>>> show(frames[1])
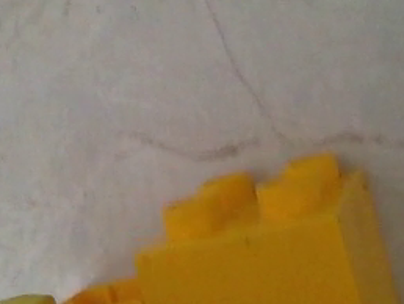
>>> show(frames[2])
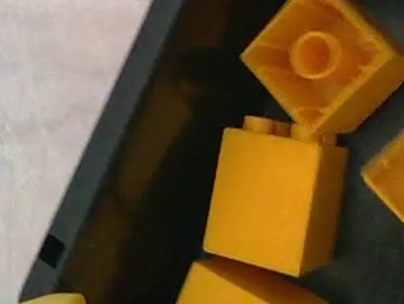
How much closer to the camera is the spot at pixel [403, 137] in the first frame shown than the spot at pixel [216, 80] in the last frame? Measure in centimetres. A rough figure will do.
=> 7
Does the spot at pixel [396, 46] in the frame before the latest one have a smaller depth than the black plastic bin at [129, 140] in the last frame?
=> yes
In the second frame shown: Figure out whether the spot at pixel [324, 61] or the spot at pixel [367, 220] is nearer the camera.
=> spot at pixel [324, 61]
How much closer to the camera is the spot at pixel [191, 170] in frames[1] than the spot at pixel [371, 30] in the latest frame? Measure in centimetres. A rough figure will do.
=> 5
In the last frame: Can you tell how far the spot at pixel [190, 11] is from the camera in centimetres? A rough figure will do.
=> 15
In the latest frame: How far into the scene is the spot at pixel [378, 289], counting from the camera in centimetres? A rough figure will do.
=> 20
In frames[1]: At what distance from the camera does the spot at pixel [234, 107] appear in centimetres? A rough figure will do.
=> 12
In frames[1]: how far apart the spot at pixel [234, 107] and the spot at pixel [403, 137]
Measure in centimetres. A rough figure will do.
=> 3
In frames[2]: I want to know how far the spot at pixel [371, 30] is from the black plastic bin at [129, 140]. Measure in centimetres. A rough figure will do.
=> 7
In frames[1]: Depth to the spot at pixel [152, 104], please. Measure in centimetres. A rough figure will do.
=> 12
